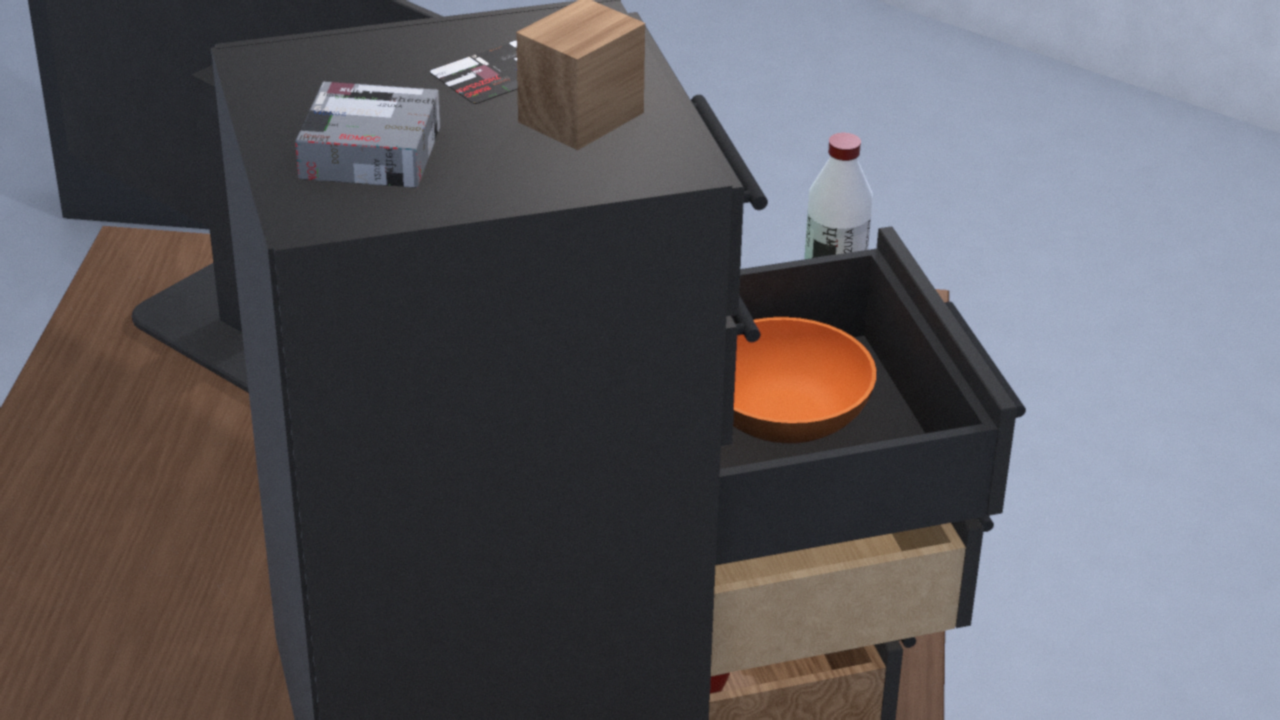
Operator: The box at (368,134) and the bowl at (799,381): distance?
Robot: 1.6 ft.
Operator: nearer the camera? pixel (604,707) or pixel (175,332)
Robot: Pixel (604,707).
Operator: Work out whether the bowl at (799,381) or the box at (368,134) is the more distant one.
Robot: The bowl.
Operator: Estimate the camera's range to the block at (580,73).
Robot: 4.7 ft.
